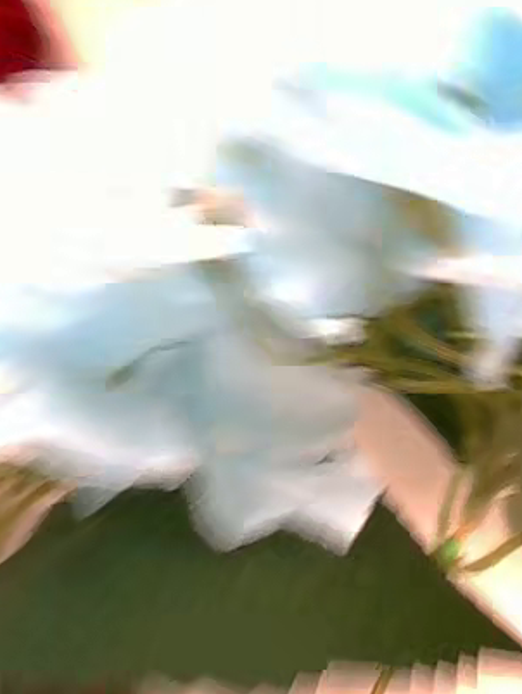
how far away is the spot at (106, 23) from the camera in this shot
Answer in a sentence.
From the lens, the spot at (106, 23) is about 22.7 cm away.
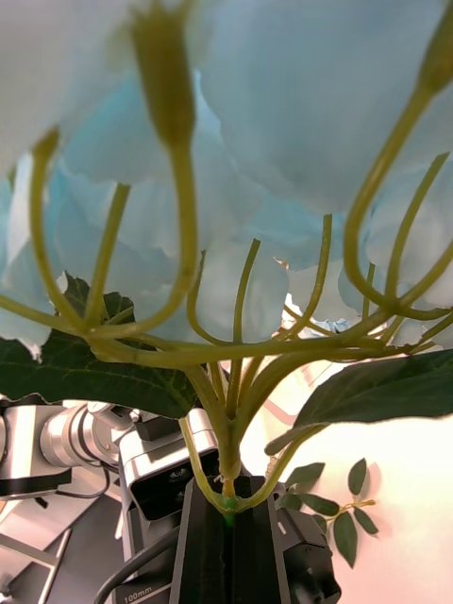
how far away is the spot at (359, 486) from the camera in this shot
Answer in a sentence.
From the lens, the spot at (359, 486) is about 45.8 cm away.
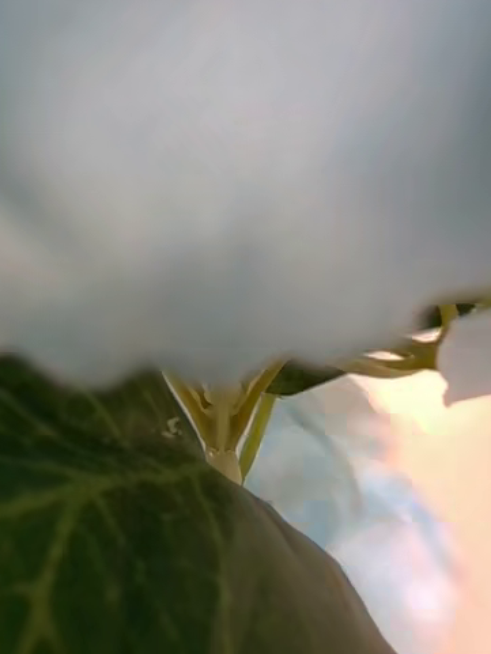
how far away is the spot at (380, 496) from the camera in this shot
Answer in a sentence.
From the lens, the spot at (380, 496) is about 20.7 cm away.
